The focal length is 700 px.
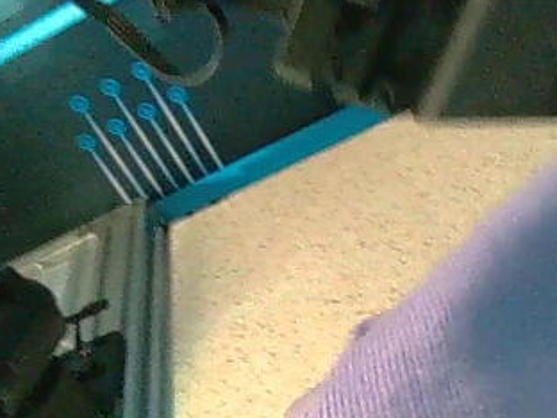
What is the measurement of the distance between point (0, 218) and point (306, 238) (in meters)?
0.38

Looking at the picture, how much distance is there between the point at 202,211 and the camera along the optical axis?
27.12 inches

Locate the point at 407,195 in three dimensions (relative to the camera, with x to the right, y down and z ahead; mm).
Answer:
(104, -10, 565)

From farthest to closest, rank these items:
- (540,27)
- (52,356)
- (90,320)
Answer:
(90,320) → (52,356) → (540,27)

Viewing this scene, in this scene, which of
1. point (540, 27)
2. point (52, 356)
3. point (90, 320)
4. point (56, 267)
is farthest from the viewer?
point (56, 267)

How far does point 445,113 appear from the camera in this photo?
0.553 ft

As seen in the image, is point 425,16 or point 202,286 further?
point 202,286

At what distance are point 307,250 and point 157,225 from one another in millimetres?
224

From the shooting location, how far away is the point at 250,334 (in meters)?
0.52

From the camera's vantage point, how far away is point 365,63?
17.2 cm

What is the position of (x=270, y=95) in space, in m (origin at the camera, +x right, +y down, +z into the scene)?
(-0.008, -0.116, 0.729)

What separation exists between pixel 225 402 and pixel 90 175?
363mm

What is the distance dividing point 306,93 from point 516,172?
0.882ft

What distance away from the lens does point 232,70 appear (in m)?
0.71

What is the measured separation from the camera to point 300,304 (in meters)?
0.52

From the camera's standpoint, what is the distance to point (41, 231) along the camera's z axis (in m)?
0.78

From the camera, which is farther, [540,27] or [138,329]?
[138,329]

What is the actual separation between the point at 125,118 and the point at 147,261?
0.16 meters

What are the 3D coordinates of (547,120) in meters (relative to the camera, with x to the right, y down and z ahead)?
(0.065, -0.021, 0.171)

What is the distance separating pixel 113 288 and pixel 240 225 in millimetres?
134

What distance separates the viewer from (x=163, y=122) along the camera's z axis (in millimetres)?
729

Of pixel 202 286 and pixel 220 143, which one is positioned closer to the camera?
pixel 202 286

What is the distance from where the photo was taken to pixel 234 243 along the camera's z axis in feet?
2.04
